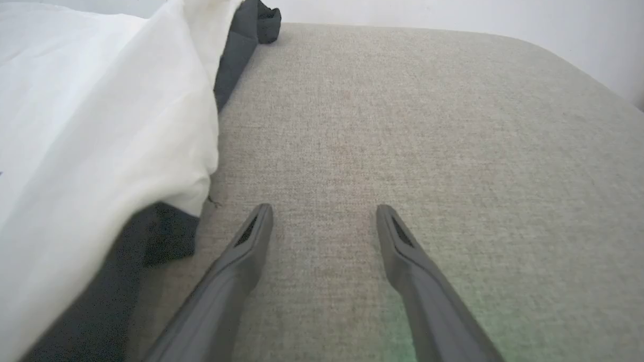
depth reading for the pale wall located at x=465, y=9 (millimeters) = 431
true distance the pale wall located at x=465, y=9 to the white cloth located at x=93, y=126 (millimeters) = 548
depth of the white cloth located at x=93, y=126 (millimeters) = 83
